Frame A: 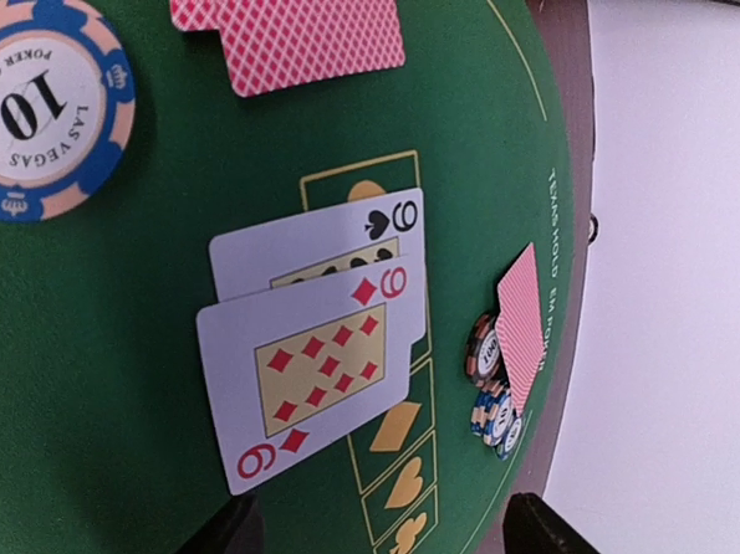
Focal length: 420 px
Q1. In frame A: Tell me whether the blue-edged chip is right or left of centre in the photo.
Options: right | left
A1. left

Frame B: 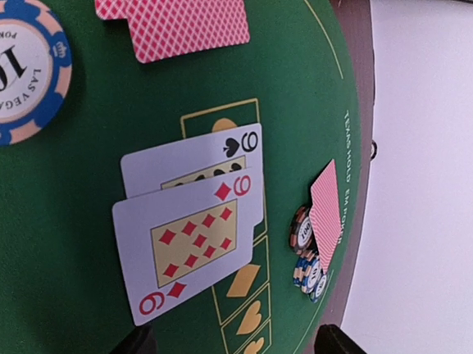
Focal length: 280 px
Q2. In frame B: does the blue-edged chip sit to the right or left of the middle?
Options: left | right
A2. left

